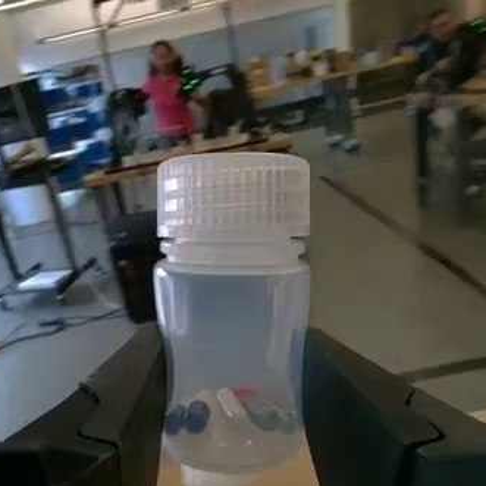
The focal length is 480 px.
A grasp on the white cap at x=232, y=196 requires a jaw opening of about 1.7 cm.
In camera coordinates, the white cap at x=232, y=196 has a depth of 9.1 cm.
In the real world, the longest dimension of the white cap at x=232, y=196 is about 3.1 cm.
